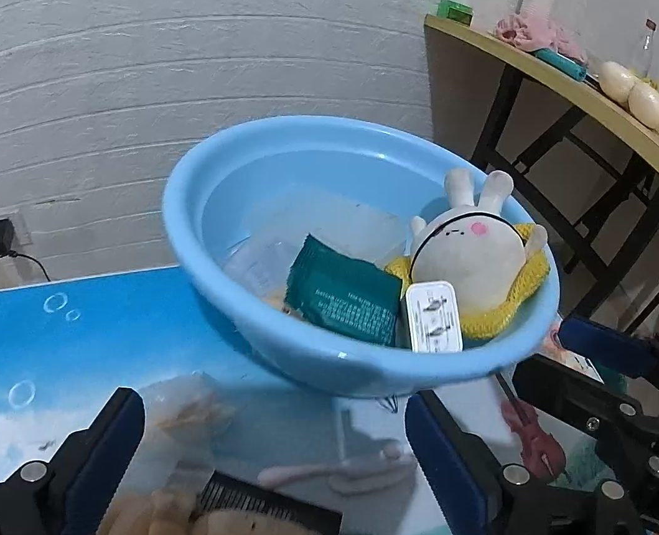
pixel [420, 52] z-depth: 66 cm
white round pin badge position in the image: White round pin badge not found
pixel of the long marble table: No long marble table visible
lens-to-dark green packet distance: 19 cm
